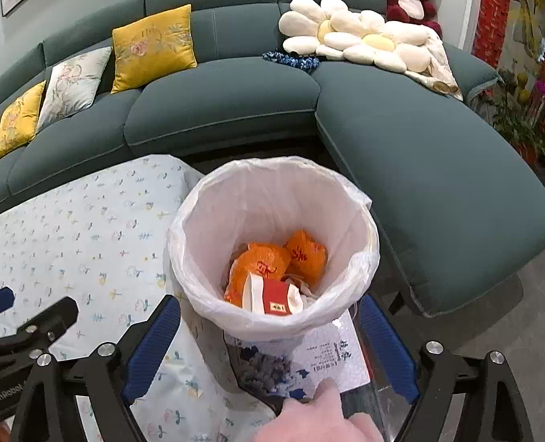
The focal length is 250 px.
**Question:** Please compare the point at (109, 388) and the point at (349, 141) and say which is nearer to the camera.
Options: the point at (349, 141) | the point at (109, 388)
**Answer:** the point at (109, 388)

**Question:** Tell me if the point at (309, 101) is farther away than the point at (303, 361).
Options: No | Yes
**Answer:** Yes

**Question:** what is distance between the point at (349, 141) and the point at (459, 218)
Options: 34 cm | 18 cm
**Answer:** 34 cm

**Question:** Need to know if the point at (178, 259) is further from the camera than the point at (459, 218).
Options: Yes | No
**Answer:** No

**Question:** Determine whether the point at (98, 95) is located at a distance greater than 70 cm from the camera.
Options: No | Yes
**Answer:** Yes

**Question:** What's the as-the-crow-flies distance from the point at (303, 361) to the point at (109, 388)?
Options: 45 cm | 83 cm | 13 cm | 24 cm
**Answer:** 45 cm

